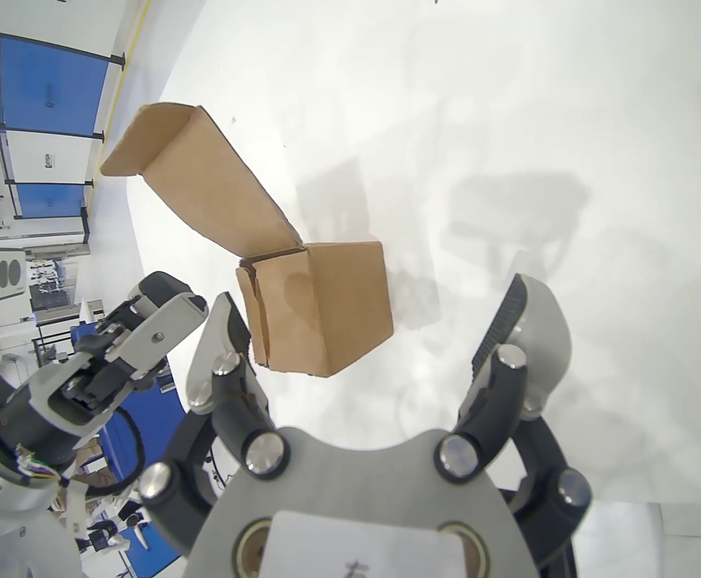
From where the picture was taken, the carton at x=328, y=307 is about 160 millimeters away.
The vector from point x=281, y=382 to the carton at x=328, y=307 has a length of 220 millimeters.
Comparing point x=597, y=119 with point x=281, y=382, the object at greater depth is point x=281, y=382.
